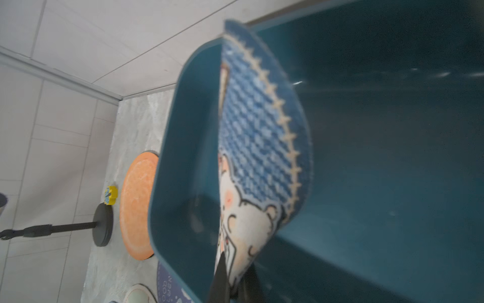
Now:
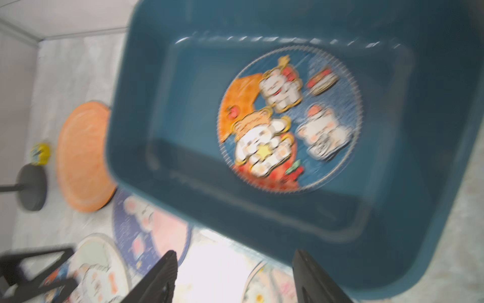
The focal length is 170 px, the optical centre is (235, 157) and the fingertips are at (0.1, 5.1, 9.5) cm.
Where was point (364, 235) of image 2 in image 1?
out of view
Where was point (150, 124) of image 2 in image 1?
[192, 179]
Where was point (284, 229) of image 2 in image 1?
out of view
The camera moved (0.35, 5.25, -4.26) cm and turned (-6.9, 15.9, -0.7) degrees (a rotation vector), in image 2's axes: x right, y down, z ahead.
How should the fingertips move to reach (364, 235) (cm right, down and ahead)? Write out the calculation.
Same point in image 1: out of view, so can't triangulate
Depth ≈ 18.0 cm
Right of the camera ≈ 13.7 cm
Down from the camera ≈ 7.7 cm
From the fingertips = (right, down, depth) - fingertips = (13.7, 7.7, 18.0) - (0.1, 5.1, 9.5) = (13.6, 2.6, 8.5) cm
If I closed now, would that point be between the fingertips? no
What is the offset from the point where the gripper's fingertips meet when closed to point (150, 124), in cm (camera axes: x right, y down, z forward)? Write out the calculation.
Same point in image 1: (192, 179)
Lens distortion: small, but non-square pixels can throw off triangulation
Depth ≈ 28.7 cm
Right of the camera ≈ -14.4 cm
Down from the camera ≈ -5.2 cm
From the fingertips = (right, down, depth) - fingertips = (-14.4, -5.2, 28.7) - (0.1, 5.1, 9.5) = (-14.5, -10.3, 19.2) cm
If I closed now, would that point be between the fingertips? no
